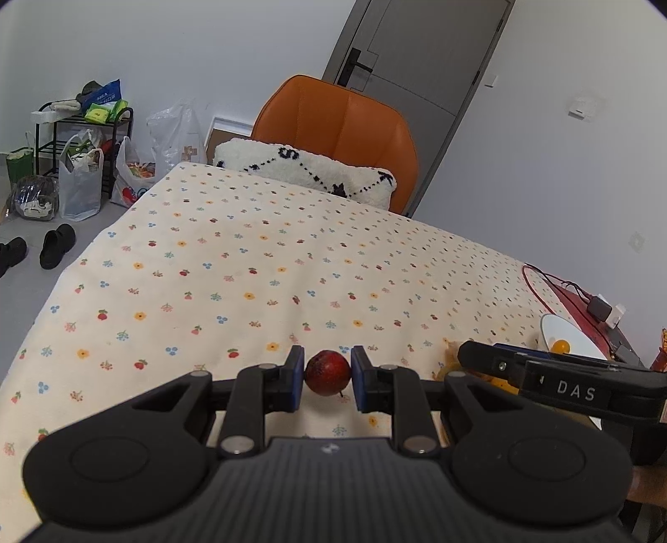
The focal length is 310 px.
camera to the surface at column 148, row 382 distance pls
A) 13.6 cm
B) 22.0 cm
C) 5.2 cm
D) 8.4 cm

A

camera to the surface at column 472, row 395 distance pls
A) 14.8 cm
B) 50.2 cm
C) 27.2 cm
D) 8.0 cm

D

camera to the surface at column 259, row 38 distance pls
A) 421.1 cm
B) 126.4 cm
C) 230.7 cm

B

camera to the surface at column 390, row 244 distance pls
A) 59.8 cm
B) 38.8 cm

B

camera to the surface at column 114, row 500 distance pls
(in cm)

3.3 cm

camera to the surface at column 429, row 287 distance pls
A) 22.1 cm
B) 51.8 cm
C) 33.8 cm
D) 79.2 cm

C

